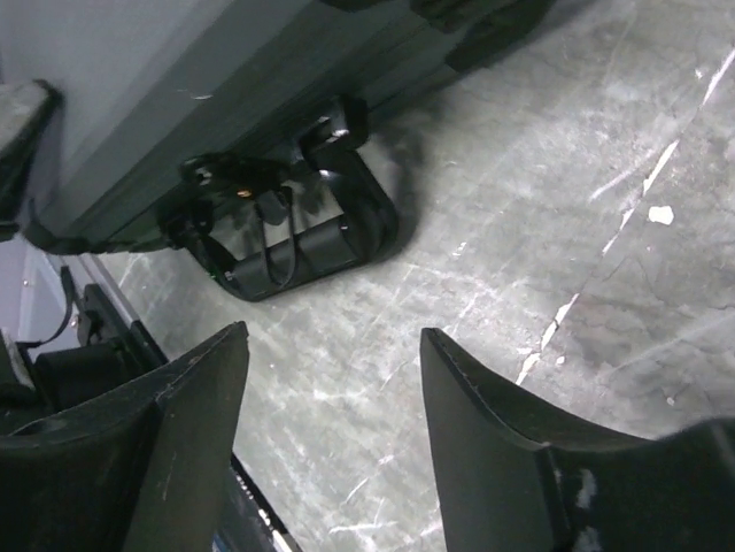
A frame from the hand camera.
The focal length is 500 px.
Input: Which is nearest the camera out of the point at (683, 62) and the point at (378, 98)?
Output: The point at (683, 62).
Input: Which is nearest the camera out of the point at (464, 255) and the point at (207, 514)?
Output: The point at (207, 514).
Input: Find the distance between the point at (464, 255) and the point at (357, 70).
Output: Around 85 mm.
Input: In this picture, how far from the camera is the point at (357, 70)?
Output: Around 176 mm.
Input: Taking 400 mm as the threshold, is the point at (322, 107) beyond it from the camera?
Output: No.
